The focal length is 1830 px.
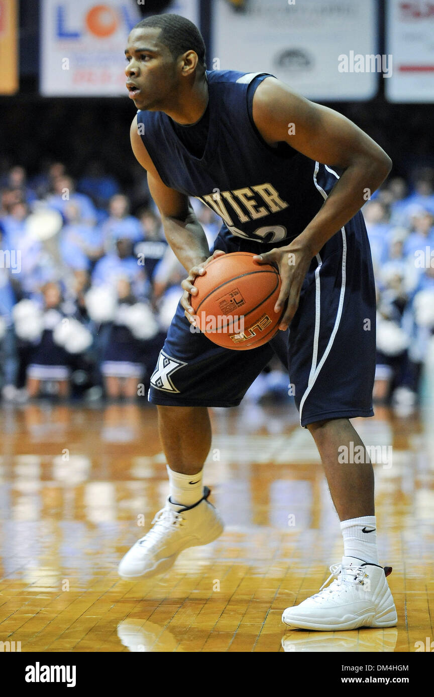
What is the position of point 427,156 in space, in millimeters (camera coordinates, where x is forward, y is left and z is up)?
(24203, -2775, 2536)

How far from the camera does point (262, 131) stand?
16.3ft

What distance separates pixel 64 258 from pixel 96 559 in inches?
563

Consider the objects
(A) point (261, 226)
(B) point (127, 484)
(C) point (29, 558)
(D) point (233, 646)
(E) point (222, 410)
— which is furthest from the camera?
(E) point (222, 410)

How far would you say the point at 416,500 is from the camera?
8.55 meters

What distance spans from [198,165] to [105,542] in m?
2.12

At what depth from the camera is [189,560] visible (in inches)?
258

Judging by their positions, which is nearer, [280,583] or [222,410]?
[280,583]

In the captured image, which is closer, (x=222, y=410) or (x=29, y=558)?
(x=29, y=558)

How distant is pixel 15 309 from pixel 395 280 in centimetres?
403

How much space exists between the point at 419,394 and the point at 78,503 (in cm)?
1071

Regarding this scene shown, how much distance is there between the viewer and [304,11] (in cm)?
1905

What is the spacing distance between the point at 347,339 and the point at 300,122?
2.25 feet

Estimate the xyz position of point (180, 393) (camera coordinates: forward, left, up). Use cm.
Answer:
(569, 11, -14)

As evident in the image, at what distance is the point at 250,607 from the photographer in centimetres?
527

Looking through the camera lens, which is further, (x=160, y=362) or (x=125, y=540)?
(x=125, y=540)

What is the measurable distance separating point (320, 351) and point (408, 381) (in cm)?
1360

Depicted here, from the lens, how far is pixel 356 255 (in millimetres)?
5363

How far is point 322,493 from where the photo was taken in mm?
9055

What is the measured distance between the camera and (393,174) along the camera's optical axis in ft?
79.0

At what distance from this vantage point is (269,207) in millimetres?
5289

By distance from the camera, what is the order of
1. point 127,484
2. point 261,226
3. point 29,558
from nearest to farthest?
point 261,226 < point 29,558 < point 127,484

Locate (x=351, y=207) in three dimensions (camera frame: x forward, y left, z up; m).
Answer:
(4.98, -0.37, 0.38)
